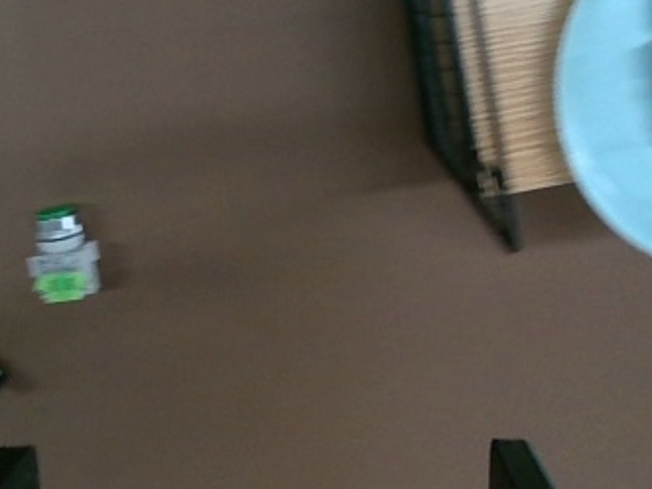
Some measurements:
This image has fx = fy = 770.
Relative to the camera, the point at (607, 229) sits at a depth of 54.4 cm.
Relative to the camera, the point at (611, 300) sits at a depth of 56.0 cm.
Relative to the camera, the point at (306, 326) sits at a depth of 57.0 cm.
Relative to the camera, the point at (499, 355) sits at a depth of 57.4 cm.
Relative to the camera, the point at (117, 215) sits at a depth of 54.6 cm.
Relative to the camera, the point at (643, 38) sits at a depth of 35.4 cm.
